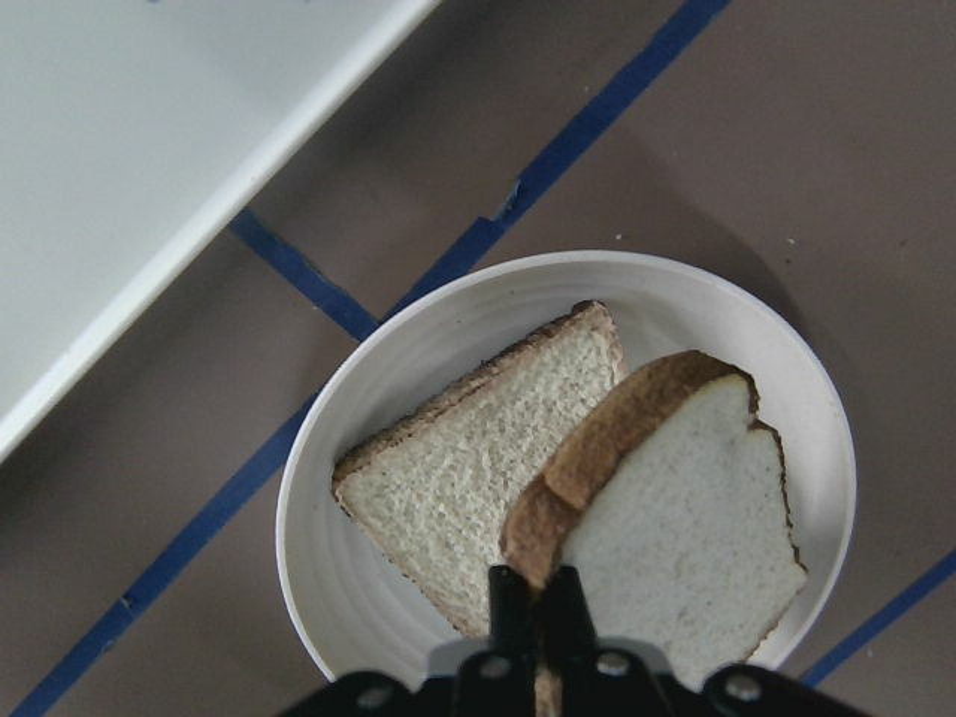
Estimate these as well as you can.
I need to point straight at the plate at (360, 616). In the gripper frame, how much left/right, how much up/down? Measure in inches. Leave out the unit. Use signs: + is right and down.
[-2.2, 1.8]

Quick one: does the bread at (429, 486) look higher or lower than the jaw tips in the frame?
higher

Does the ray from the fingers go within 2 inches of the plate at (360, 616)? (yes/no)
no

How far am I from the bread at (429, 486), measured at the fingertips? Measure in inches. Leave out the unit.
3.0

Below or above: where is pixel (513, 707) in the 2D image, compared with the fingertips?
below

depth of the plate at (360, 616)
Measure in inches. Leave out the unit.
9.9

